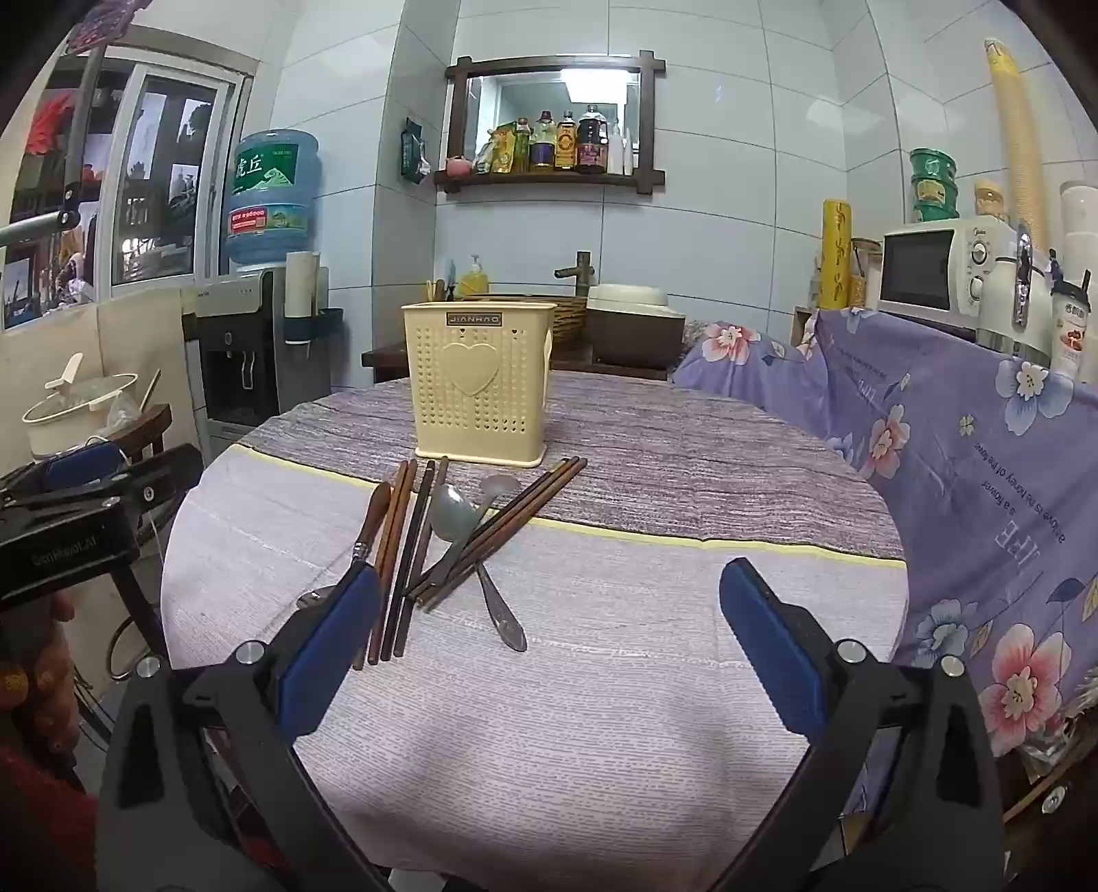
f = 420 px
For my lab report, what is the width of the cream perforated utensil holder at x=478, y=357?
13.4 cm

